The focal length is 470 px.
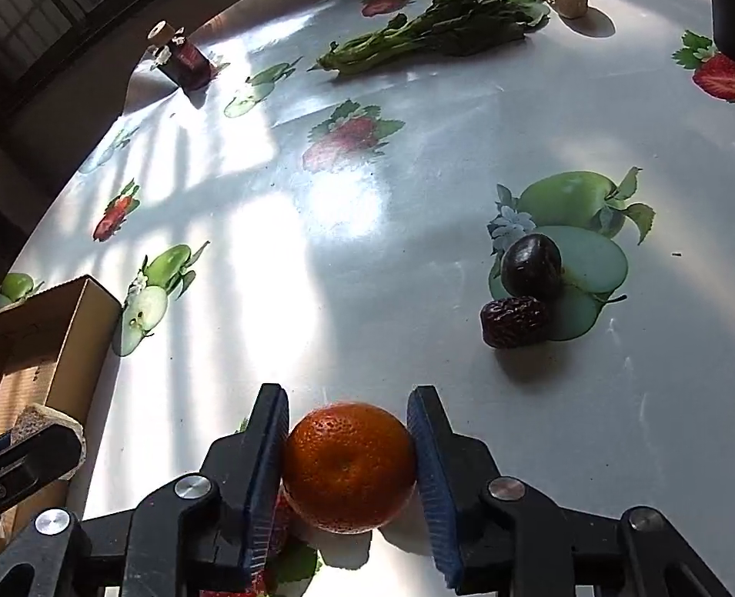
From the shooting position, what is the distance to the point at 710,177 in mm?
173

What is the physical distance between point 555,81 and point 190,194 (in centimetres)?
28.9

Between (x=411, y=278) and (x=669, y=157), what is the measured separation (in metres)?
0.143

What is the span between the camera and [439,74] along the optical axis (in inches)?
12.12

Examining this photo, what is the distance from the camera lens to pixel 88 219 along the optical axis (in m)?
0.456

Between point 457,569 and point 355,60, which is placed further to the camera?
point 355,60

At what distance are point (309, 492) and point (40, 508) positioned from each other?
0.223 meters

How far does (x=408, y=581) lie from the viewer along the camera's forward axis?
143 mm

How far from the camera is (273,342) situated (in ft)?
0.759

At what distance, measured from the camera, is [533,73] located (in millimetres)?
265

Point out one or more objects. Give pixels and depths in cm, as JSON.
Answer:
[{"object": "round orange tangerine", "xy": [349, 468], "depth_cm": 9.9}]

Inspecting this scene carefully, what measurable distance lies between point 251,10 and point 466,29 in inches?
15.03

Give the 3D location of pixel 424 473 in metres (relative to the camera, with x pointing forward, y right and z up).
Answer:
(0.099, 0.013, -0.039)

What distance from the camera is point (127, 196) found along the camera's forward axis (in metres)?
0.431

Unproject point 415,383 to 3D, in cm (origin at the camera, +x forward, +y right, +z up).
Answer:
(18.7, 1.9, -3.4)

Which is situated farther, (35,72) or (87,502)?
(35,72)

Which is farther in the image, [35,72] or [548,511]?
[35,72]

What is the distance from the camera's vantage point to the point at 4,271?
5.251 ft
